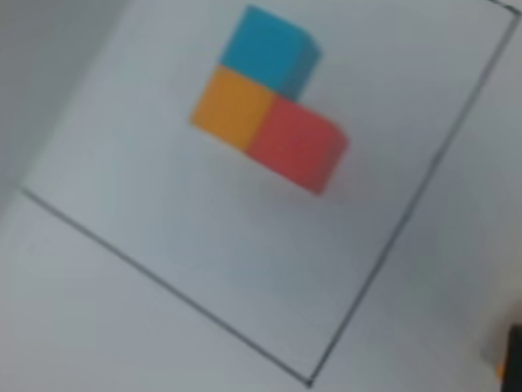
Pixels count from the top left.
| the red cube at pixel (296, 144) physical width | 5.0 cm |
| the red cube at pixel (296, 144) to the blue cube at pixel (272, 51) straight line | 5.6 cm |
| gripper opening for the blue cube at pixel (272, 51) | 5.1 cm |
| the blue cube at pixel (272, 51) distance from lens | 46.1 cm |
